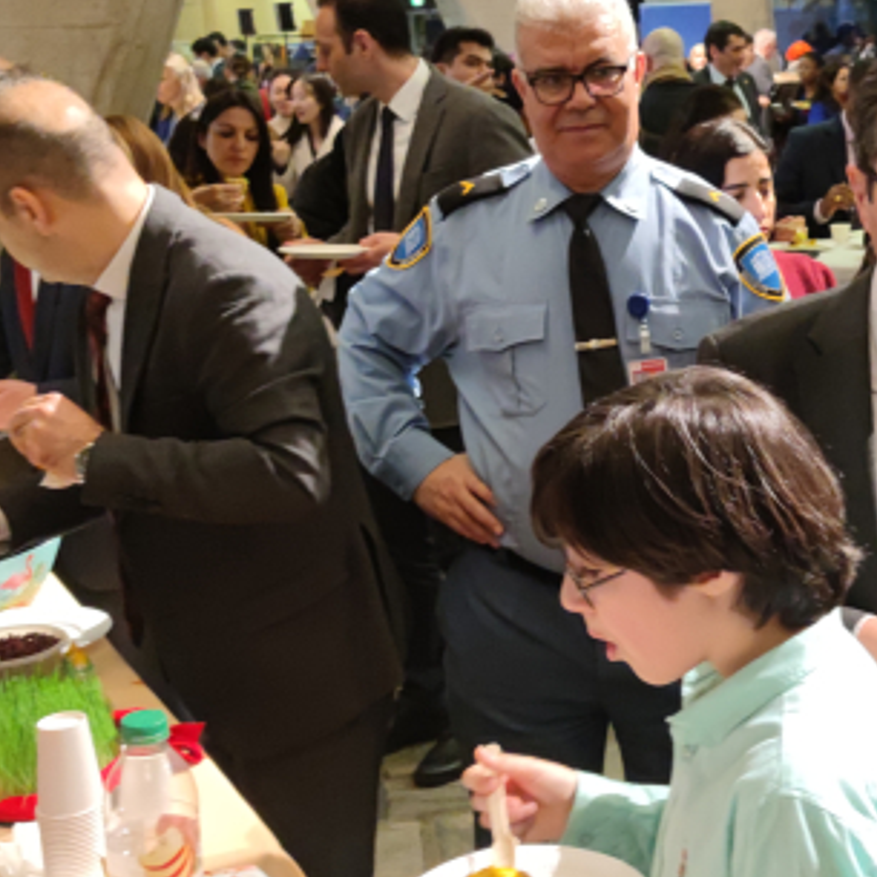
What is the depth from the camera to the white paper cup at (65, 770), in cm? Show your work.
Edge pixels: (67, 711), (70, 815)
True size across the line of sight ≈ 11.0 cm
Apparent size = √((70 - 67)² + (815 - 711)²) = 104 px
Focal length ≈ 1550 px
Depth = focal length × true size / apparent size = 1550 × 11.0 / 104 = 163.9 cm
